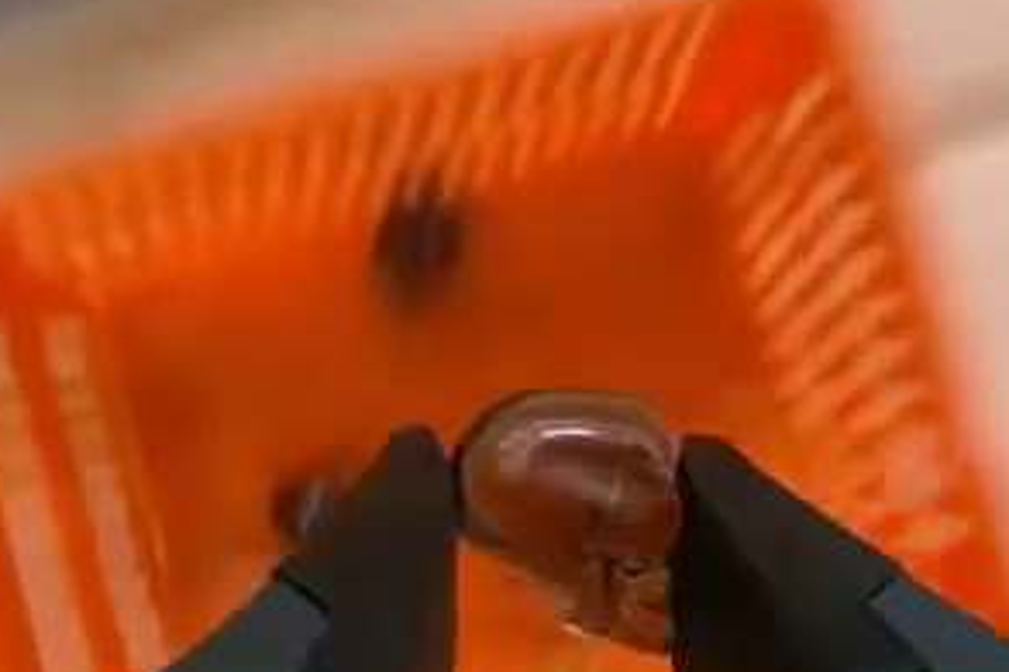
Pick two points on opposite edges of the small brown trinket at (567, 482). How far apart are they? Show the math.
True size ≈ 2.0 cm
Edge pixels: (562, 614), (572, 394)
Size in the image = √((572 - 562)² + (614 - 394)²) = 220 px
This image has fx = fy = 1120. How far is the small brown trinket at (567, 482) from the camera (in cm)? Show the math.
Depth = focal length · true size / size in the image = 1120 · 2.0 / 220 = 10.2 cm
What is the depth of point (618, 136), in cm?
21.0
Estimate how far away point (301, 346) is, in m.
0.219
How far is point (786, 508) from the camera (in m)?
0.086
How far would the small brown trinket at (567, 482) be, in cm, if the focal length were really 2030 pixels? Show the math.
Depth = focal length · true size / size in the image = 2030 · 2.0 / 220 = 18.5 cm
